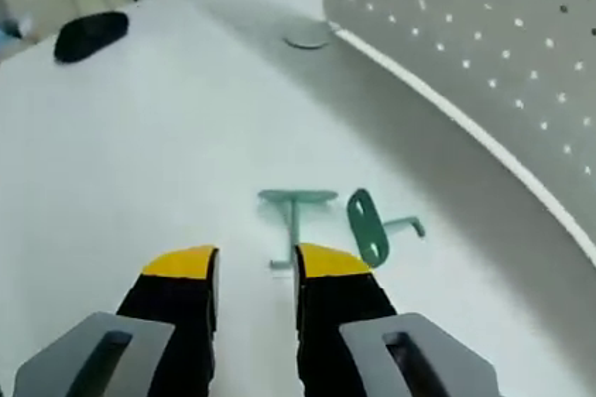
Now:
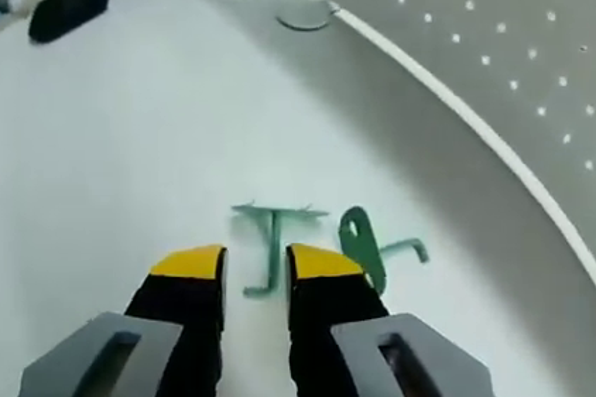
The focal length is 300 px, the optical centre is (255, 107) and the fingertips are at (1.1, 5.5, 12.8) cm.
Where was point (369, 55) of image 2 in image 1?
[368, 69]
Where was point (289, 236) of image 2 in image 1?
[306, 219]
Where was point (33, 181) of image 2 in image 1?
[68, 186]
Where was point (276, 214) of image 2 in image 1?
[294, 200]
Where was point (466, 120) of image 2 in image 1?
[464, 127]
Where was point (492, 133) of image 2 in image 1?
[489, 138]
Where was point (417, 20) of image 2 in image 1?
[409, 35]
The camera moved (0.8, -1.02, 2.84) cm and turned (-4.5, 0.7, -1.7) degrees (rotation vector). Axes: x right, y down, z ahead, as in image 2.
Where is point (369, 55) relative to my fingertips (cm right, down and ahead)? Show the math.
Match in image 1: (368, 69)
Lens distortion: small
Corrected for the turn = (368, 69) rotated by (4.5, -0.7, 1.7) degrees = (367, 48)
Parallax in y = 48 - 55 = -7 px, too small to triangulate
Depth: about 22.5 cm
Right of the camera: about 9.1 cm
Down from the camera: about -4.1 cm
Offset = (right, down, depth) - fingertips = (9.1, -4.1, 22.5) - (1.1, 5.5, 12.8) = (8.0, -9.6, 9.7) cm
Between the fingers? no
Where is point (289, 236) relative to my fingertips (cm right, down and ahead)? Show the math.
Match in image 1: (306, 219)
Lens distortion: small
Corrected for the turn = (306, 219) rotated by (4.5, -0.7, 1.7) degrees = (298, 194)
Parallax in y = 194 - 236 = -42 px
Pixels from centre = 194 - 107 = 87 px
Depth = (focal length * move down - pixels from centre * move ahead) / parallax = (300 * (-1.02) - 87 * 2.84) / (-42) = (-306 - 247.08) / (-42) = -553.08 / (-42) = 13.2 cm
Right of the camera: about 1.6 cm
Down from the camera: about 6.1 cm
Offset = (right, down, depth) - fingertips = (1.6, 6.1, 13.2) - (1.1, 5.5, 12.8) = (0.5, 0.6, 0.4) cm
Between the fingers? yes
